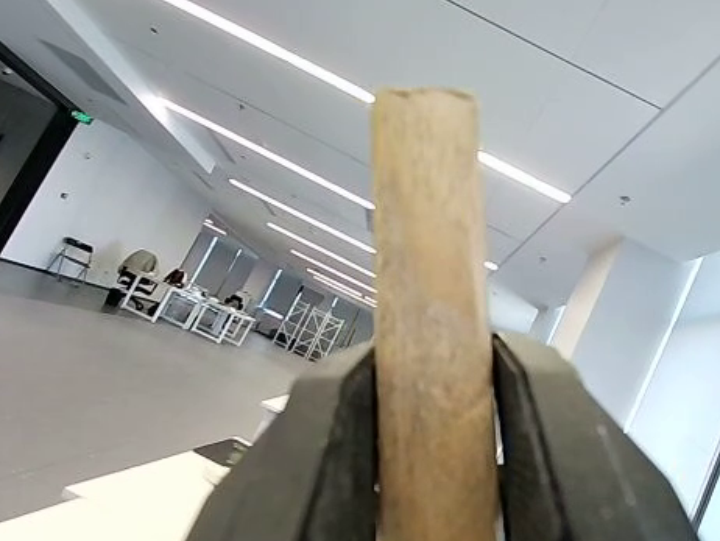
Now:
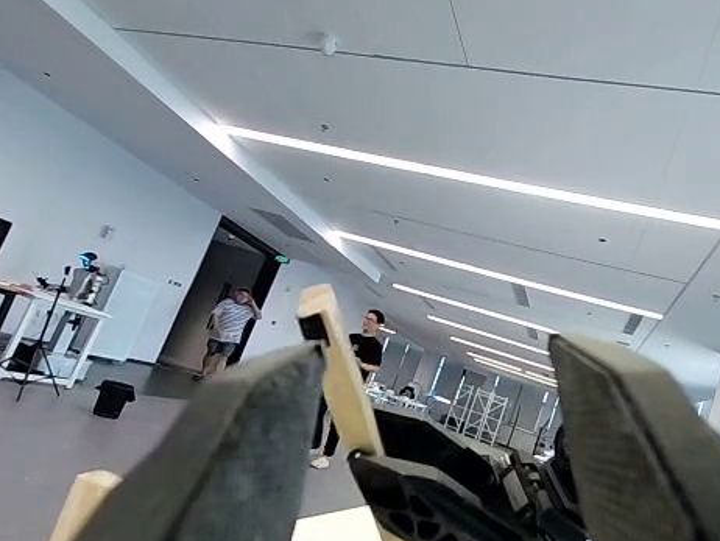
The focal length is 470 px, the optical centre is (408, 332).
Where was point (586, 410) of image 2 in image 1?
on the gripper
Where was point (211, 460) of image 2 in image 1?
on the gripper
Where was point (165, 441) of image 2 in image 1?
on the gripper
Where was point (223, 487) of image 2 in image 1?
on the gripper
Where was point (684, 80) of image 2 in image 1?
[559, 45]
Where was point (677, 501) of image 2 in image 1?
on the gripper
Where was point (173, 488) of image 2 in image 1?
on the gripper
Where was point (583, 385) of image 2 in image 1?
on the gripper
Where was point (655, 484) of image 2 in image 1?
on the gripper
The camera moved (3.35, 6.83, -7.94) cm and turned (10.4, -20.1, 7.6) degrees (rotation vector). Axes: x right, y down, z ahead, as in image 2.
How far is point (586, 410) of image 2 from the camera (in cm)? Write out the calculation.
In image 1: it moves with the camera, so can't triangulate
Estimated depth ≈ 7.7 cm
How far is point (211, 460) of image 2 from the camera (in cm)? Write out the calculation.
In image 1: it moves with the camera, so can't triangulate
Estimated depth ≈ 5.9 cm
